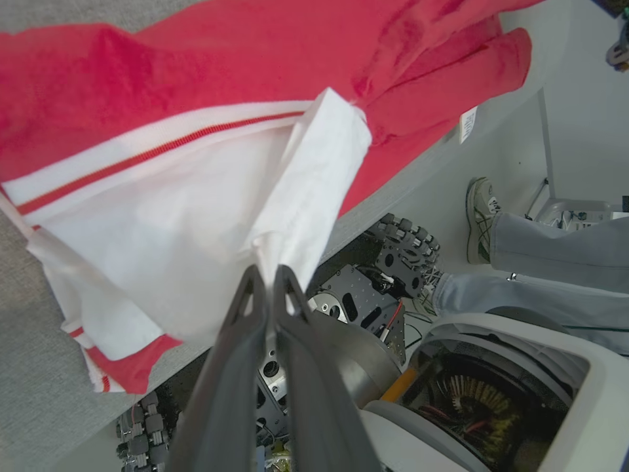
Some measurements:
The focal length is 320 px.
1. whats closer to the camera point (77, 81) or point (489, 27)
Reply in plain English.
When point (77, 81) and point (489, 27) are compared by distance to the camera, the closer is point (77, 81).
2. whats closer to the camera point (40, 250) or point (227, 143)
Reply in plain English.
When point (40, 250) and point (227, 143) are compared by distance to the camera, the closer is point (40, 250).
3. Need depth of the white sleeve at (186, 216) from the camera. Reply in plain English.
The scene depth at the white sleeve at (186, 216) is 12.8 cm.
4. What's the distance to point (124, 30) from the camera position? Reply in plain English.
Point (124, 30) is at a depth of 12.3 cm.
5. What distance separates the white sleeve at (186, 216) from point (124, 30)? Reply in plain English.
The 3D distance between the white sleeve at (186, 216) and point (124, 30) comes to 8.4 cm.
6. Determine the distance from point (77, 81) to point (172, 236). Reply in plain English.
Measured point to point, point (77, 81) and point (172, 236) are 6.6 cm apart.
